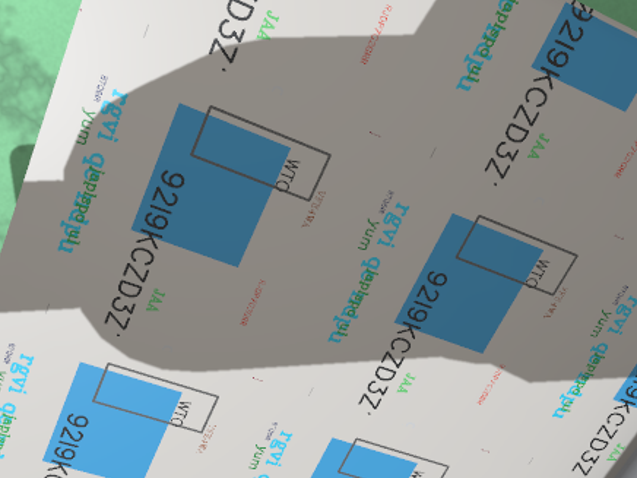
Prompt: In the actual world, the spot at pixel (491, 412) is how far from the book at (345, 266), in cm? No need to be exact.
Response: They're about 4 cm apart.

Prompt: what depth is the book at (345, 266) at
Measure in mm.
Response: Looks like 126 mm.

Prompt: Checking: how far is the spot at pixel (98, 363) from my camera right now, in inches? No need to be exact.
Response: Estimated at 5 in.

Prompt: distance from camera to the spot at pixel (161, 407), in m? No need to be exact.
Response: About 0.13 m from the camera.

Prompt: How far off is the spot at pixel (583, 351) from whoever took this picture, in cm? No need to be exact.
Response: 14 cm, roughly.

